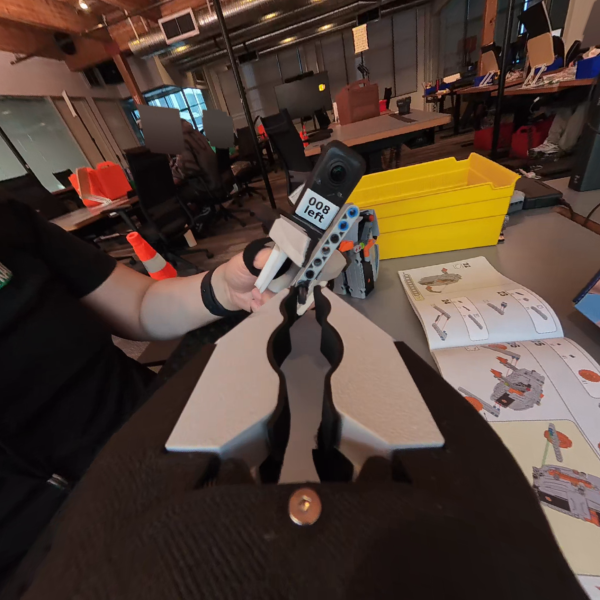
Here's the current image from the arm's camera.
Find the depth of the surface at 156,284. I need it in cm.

42.2 centimeters.

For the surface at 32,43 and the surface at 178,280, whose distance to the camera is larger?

The surface at 32,43.

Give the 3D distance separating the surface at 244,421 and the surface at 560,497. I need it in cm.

22.3 centimeters.

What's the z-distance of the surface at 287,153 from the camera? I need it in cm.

207.0 centimeters.

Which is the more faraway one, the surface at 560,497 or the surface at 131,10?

The surface at 131,10.

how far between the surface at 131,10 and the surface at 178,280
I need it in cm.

698.1 centimeters.

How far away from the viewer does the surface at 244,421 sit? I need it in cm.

6.9 centimeters.

